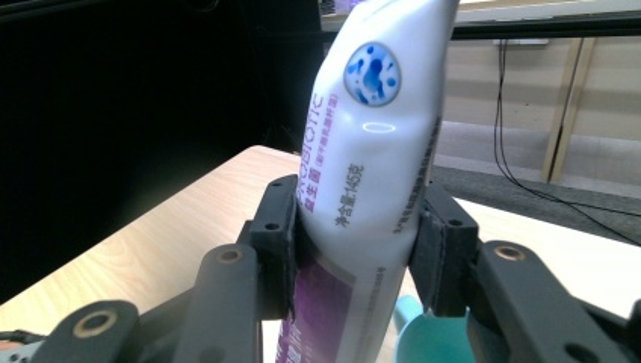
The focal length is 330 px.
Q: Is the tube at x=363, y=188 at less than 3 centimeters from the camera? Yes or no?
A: no
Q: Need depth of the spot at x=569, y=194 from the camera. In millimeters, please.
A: 1357 millimeters
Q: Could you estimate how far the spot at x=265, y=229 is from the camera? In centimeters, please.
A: 8 centimeters
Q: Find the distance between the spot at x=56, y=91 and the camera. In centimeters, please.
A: 98 centimeters
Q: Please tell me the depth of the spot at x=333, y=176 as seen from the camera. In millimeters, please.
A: 76 millimeters
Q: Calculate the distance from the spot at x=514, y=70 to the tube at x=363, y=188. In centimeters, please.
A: 143 centimeters
